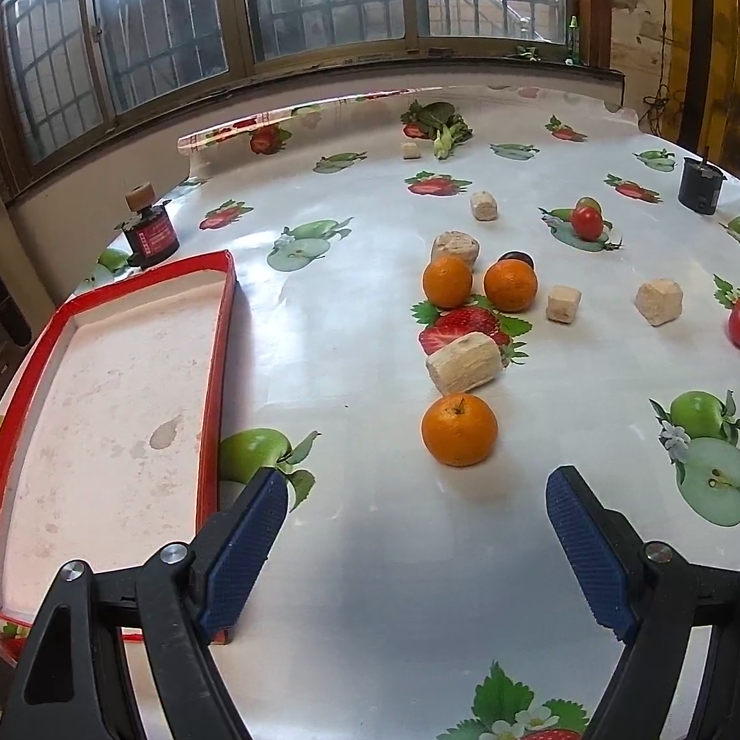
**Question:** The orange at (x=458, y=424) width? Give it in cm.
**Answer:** 3.5 centimeters

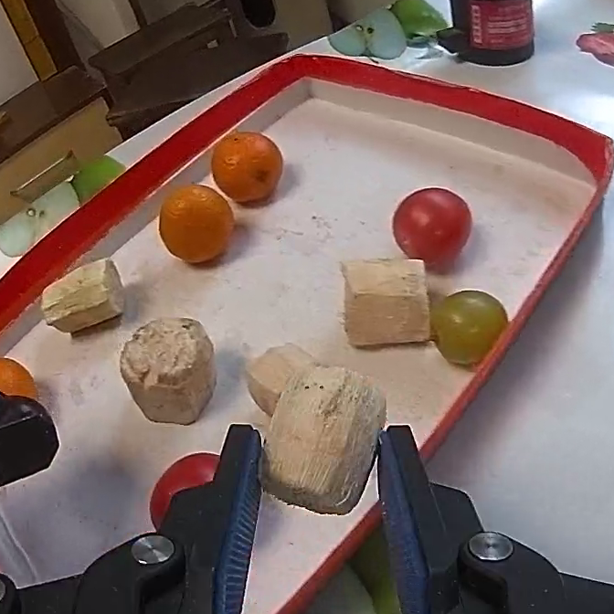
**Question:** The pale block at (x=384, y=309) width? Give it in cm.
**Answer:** 2.9 centimeters

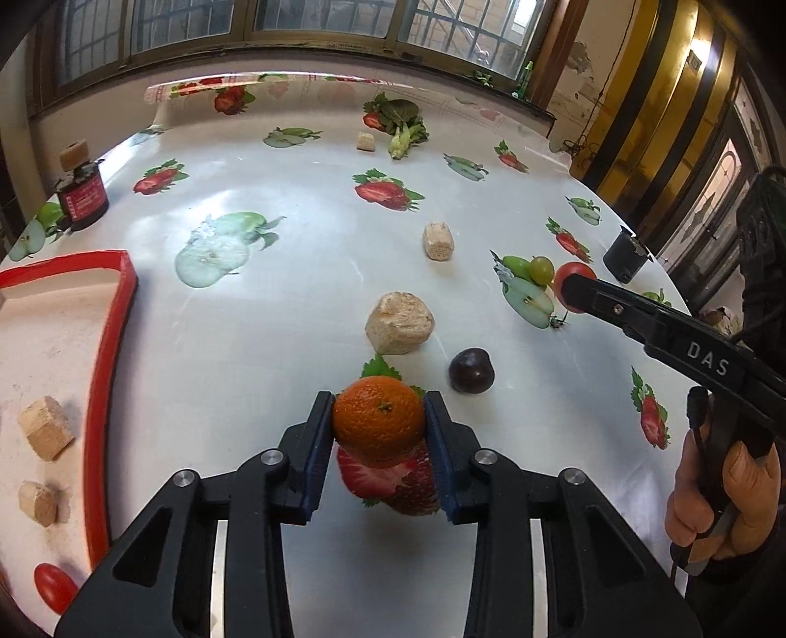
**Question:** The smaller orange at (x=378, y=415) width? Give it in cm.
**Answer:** 3.3 centimeters

